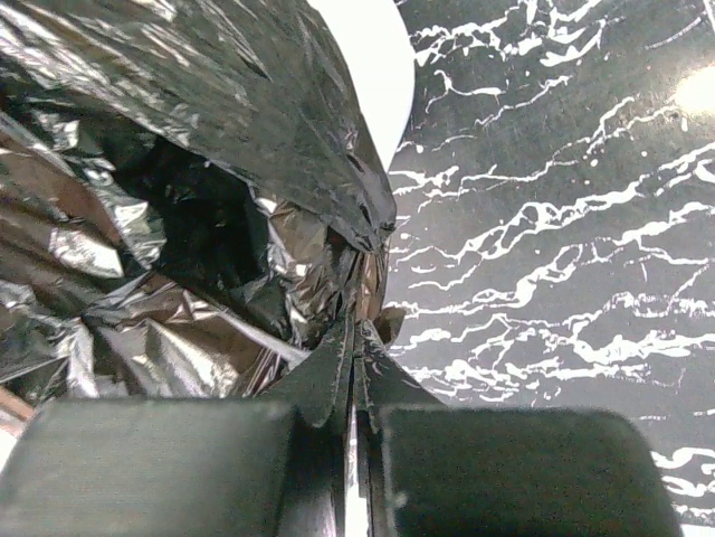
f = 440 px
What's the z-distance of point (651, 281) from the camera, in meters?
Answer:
0.333 metres
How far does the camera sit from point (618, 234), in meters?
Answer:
0.327 metres
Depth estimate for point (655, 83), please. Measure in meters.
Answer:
0.267 metres
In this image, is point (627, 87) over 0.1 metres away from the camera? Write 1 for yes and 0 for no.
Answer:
1
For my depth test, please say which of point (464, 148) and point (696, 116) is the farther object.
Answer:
point (464, 148)
